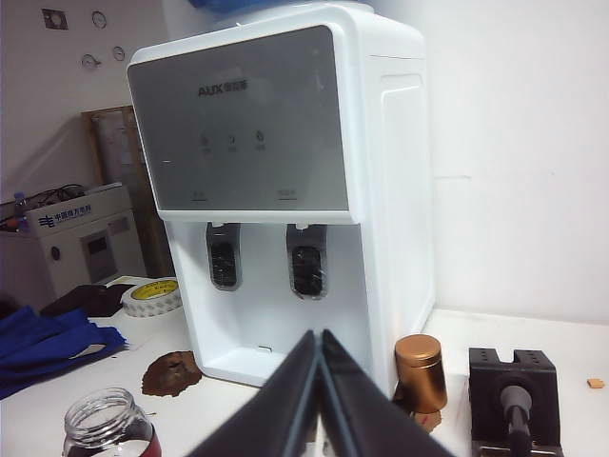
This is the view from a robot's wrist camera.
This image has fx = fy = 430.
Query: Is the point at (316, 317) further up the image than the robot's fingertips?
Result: yep
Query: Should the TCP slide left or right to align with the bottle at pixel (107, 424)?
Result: left
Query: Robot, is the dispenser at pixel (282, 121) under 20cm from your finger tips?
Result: nope
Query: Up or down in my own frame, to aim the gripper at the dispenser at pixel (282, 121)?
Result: down
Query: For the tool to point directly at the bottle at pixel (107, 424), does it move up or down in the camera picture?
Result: down
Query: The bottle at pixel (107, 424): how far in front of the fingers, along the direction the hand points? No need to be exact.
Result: 12cm
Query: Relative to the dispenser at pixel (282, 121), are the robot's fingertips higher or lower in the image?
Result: lower
